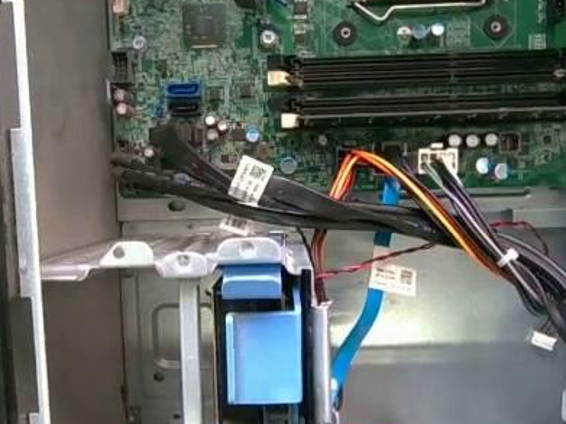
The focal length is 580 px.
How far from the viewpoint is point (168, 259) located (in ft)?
0.516

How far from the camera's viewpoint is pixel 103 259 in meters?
0.158

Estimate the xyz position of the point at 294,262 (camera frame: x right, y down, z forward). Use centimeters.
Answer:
(0.3, 1.5, 17.3)

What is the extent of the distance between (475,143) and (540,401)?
152 mm

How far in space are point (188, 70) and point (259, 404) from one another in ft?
0.616

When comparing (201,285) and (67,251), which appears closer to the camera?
(201,285)

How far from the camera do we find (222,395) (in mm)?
163

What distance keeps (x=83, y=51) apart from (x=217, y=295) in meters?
0.156

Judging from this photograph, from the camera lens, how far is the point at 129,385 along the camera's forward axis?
0.312m

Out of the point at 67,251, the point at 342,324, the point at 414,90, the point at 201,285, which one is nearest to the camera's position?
the point at 201,285

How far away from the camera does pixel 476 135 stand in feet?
0.957

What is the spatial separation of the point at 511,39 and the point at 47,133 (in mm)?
225

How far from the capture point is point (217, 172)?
235 mm

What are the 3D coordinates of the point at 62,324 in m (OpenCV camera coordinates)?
(-0.087, 0.045, 0.221)

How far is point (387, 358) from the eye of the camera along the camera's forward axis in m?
0.319

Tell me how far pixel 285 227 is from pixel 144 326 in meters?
0.116

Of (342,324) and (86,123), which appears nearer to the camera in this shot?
(86,123)

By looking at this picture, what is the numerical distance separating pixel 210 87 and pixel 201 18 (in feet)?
0.116

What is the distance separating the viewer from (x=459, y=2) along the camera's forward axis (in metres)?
0.293

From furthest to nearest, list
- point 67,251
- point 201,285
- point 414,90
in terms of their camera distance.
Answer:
point 414,90, point 67,251, point 201,285

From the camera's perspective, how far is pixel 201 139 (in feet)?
0.957

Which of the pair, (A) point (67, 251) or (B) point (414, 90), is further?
(B) point (414, 90)

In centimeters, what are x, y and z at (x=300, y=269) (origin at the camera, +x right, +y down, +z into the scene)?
(0.5, 1.7, 16.3)
